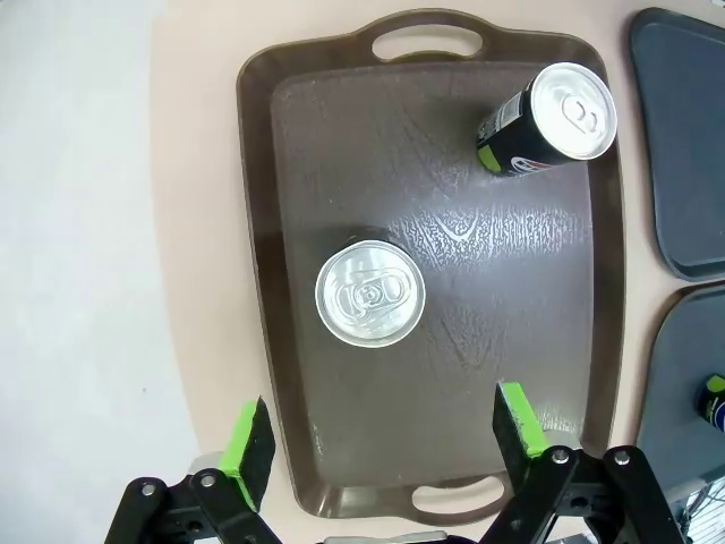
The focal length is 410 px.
The scene depth at the Pepsi can seen at [549, 120] is 17.7 centimetres.
Width-wise, the grey-patterned can seen at [370, 291] comes in at 5.2 centimetres.
Measured from the camera, the brown tray is 31.1 centimetres away.
